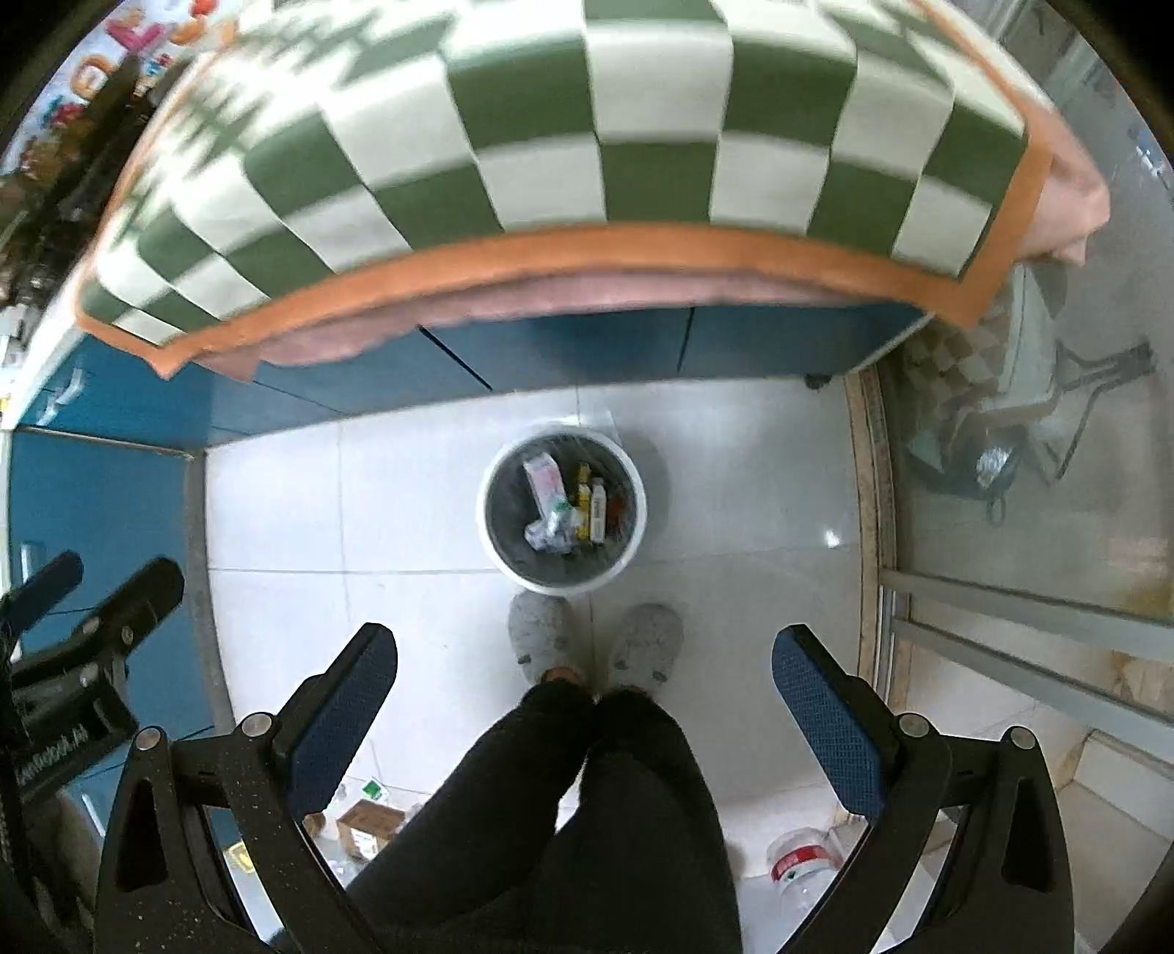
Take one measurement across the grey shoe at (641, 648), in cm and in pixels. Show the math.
Physical size ≈ 12.1 cm
Edge pixels: (616, 640), (675, 660)
Size in pixels = √((675 − 616)² + (660 − 640)²) = 62 px
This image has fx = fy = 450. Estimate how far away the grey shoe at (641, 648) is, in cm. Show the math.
Distance = focal length × physical size / size in pixels = 450 × 12.1 / 62 = 87.8 cm
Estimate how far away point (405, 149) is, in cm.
19.6
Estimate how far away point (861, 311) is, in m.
0.467
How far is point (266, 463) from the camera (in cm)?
100.3
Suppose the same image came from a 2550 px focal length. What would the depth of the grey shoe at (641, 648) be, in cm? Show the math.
Distance = focal length × physical size / size in pixels = 2550 × 12.1 / 62 = 497.7 cm
